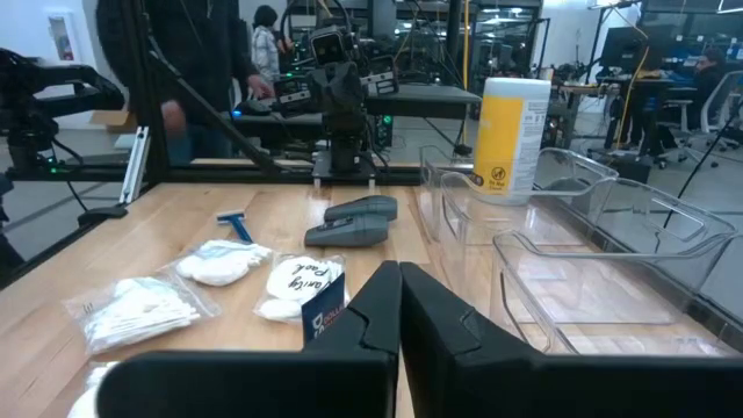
**Question:** Forward distance along the approach axis, fingertips to the white packet at (124,312)?
A: 0.176 metres
B: 0.100 metres
**Answer:** A

**Question:** How far left or right of the fingertips is the white packet at (124,312)?
A: left: 0.223 metres
B: right: 0.223 metres
**Answer:** A

**Question:** How far should the fingers shift up or down, in the wrist frame, to be in line with the white packet at (124,312)?
A: up: 0.141 metres
B: down: 0.141 metres
**Answer:** B

